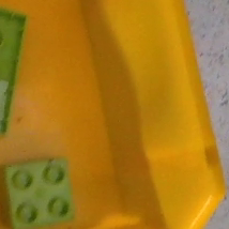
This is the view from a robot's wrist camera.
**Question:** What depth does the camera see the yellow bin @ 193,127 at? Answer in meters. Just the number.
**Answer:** 0.173

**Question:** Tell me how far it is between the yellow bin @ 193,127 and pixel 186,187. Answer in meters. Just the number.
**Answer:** 0.028

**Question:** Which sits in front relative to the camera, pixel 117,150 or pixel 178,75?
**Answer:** pixel 178,75

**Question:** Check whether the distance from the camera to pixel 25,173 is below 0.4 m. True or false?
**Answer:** True.

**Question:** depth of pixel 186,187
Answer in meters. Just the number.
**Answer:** 0.182

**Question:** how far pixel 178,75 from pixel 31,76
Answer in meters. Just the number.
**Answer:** 0.084

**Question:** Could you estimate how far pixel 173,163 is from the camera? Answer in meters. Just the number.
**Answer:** 0.188

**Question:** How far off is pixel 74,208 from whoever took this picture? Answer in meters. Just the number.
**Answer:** 0.205

